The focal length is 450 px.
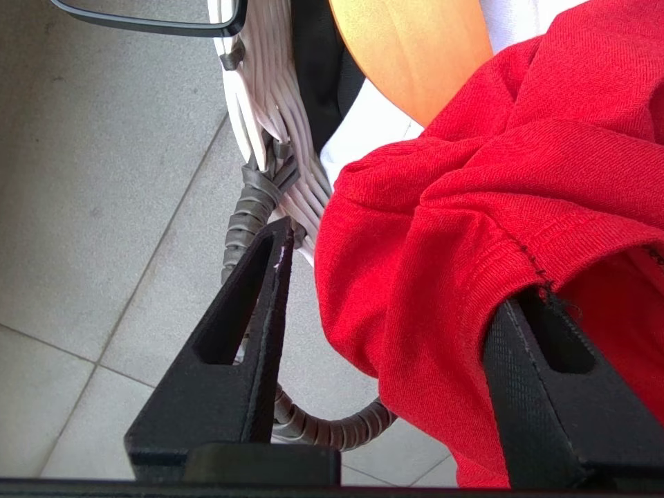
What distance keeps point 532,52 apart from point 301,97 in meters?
0.10

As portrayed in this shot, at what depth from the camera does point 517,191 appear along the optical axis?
105 millimetres

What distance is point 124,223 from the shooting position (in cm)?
55.4

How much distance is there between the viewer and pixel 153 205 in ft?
1.77

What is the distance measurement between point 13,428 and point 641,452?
949mm

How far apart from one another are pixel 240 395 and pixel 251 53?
0.396ft

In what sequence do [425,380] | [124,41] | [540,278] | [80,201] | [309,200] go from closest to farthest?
[540,278] → [425,380] → [309,200] → [124,41] → [80,201]

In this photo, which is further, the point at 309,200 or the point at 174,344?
the point at 174,344

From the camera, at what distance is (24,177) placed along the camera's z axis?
0.52m

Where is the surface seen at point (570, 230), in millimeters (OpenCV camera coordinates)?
(50, -4, 93)

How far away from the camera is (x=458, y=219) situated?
4.13 inches

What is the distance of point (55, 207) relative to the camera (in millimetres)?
542

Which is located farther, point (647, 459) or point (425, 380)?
point (425, 380)

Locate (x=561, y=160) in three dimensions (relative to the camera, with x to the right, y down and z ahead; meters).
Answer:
(0.052, -0.020, 0.101)

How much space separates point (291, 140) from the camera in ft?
0.61

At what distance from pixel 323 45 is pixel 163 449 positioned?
0.566ft

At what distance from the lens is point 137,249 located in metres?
0.57

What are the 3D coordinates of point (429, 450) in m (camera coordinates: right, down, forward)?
(0.173, 0.357, 0.787)

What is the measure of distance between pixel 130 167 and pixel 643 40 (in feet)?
1.68

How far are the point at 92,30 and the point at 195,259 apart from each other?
271mm

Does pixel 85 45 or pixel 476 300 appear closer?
pixel 476 300

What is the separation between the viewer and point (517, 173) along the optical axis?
0.10m

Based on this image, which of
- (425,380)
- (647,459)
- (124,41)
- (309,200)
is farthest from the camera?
(124,41)
